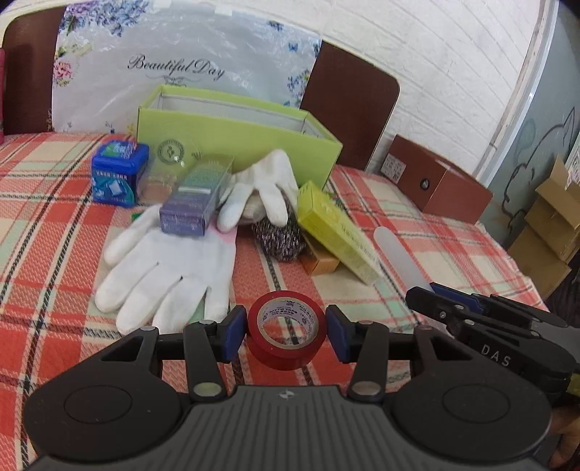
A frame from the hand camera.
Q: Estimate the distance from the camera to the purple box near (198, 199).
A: ~8.6 inches
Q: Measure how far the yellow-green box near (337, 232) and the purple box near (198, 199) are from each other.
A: ~5.1 inches
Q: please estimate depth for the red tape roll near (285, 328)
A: ~8.4 inches
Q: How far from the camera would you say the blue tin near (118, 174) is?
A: ~8.8 inches
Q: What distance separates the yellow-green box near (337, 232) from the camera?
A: ~9.9 inches
